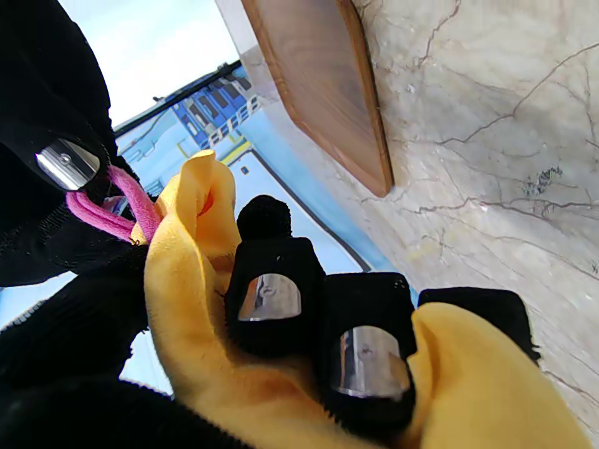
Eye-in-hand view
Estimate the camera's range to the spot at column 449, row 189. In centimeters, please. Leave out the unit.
28.2
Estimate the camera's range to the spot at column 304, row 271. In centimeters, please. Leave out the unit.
8.5
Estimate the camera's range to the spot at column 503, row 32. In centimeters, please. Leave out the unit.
16.4
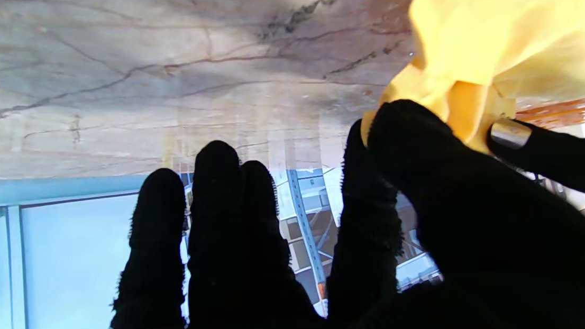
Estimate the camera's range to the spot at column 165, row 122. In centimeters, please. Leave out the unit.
19.8
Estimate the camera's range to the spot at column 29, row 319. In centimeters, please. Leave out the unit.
28.5
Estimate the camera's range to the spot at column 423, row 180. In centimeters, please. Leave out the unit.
6.7
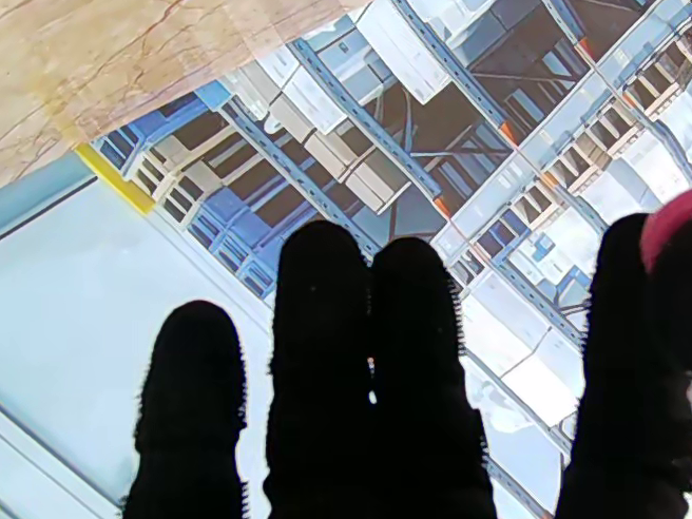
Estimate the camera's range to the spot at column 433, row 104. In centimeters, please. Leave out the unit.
61.9
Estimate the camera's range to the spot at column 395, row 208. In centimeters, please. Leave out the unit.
56.1
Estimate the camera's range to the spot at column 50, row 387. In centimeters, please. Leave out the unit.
41.9
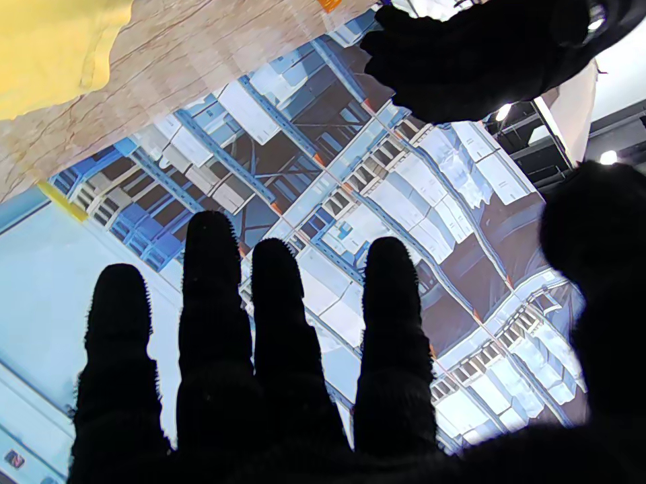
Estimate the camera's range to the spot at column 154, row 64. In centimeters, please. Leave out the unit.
36.3
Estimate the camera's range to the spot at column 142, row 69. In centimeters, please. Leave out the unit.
35.4
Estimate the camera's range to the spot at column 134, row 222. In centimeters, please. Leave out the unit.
45.3
